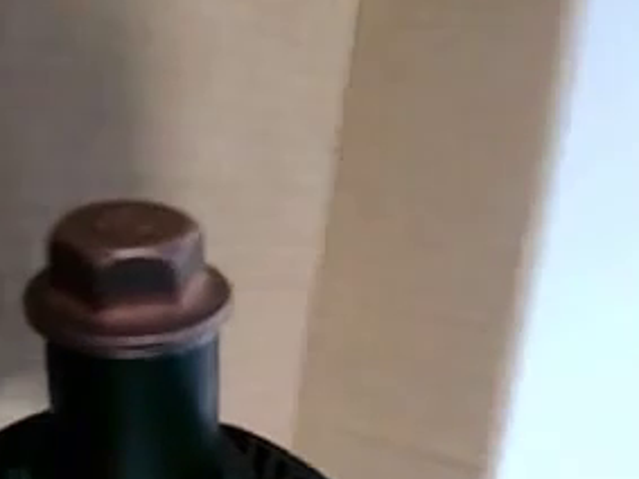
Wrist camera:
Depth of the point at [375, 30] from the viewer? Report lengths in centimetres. 19.4 cm.
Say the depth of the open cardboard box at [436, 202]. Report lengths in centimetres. 18.9 cm.
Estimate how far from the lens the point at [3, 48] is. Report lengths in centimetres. 13.2 cm.
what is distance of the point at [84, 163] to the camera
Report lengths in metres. 0.149 m.
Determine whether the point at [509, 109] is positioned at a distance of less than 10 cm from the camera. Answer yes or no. No.
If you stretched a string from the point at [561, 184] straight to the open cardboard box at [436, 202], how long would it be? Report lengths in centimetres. 8.6 cm.
